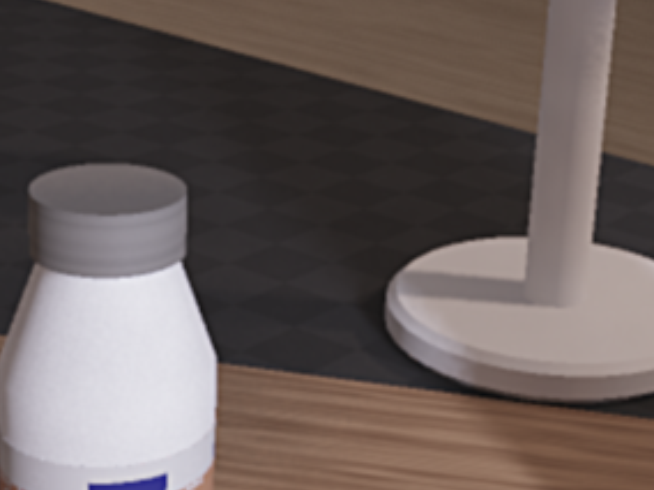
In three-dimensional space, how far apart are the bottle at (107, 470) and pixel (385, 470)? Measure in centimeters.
The distance is about 16.4 centimetres.
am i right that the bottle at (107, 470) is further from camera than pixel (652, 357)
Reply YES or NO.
NO
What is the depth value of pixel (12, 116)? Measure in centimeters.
It's roughly 79.1 centimetres from the lens.
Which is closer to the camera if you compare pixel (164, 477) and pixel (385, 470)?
Closer: pixel (164, 477)
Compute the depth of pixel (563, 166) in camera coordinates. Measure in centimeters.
The depth is 55.9 centimetres.
